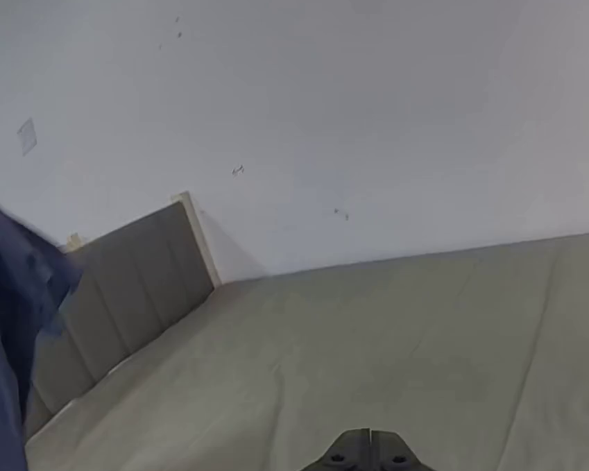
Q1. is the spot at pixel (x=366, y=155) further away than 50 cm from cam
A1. yep

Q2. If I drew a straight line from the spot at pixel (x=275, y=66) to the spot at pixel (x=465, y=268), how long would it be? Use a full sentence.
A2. The actual distance between the spot at pixel (x=275, y=66) and the spot at pixel (x=465, y=268) is close to 84.0 cm.

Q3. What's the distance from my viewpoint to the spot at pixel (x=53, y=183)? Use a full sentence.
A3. Seen from the camera, the spot at pixel (x=53, y=183) lies at a depth of 196.1 cm.

